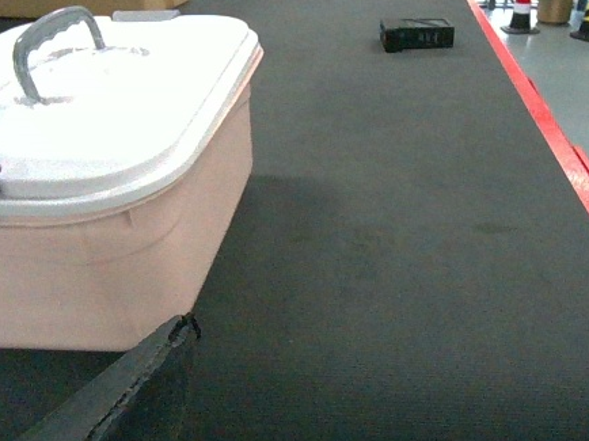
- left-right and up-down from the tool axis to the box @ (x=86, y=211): left: 154 millimeters / down: 70 millimeters
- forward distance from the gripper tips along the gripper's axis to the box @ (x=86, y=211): 161 millimeters
